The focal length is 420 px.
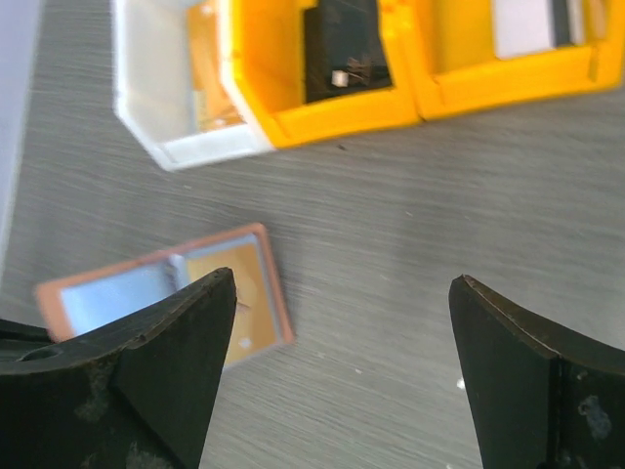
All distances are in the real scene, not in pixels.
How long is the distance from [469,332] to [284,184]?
0.884ft

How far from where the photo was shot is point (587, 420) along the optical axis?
6.1 cm

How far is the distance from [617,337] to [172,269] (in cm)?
29.5

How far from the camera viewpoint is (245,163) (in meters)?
0.39

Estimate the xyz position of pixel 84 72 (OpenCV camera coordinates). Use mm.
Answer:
(-261, -187, 508)

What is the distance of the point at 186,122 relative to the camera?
414 mm

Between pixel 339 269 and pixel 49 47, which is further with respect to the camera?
pixel 49 47

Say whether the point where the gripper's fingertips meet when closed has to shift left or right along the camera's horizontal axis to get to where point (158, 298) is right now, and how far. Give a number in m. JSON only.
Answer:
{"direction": "left", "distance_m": 0.112}

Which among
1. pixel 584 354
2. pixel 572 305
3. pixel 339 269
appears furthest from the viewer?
pixel 339 269

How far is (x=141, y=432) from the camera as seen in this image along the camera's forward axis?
87 mm

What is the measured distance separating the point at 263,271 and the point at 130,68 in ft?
0.66

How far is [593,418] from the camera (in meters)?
0.06

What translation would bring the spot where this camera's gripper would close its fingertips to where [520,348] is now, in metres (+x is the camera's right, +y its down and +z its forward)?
(0.034, 0.007, -0.063)

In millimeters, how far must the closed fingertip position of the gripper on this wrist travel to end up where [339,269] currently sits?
196

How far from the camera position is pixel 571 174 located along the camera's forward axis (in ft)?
0.87

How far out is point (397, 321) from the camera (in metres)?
0.32

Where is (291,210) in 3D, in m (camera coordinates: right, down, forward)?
(-0.017, -0.021, 0.368)

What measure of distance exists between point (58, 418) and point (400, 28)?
9.76 inches

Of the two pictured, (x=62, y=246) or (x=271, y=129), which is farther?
(x=62, y=246)

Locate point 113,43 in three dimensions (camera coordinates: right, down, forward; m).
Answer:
(-0.219, -0.212, 0.486)

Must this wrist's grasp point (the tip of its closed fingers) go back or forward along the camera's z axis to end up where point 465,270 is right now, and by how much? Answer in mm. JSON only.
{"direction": "forward", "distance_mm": 147}

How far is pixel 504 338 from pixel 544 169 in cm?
22.2

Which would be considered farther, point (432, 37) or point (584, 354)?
point (432, 37)

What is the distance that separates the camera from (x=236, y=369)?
39.0 centimetres

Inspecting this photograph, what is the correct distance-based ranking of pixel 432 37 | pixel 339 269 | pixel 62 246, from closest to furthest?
pixel 432 37, pixel 339 269, pixel 62 246

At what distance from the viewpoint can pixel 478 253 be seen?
0.29 metres

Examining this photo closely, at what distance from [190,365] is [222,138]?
0.27m
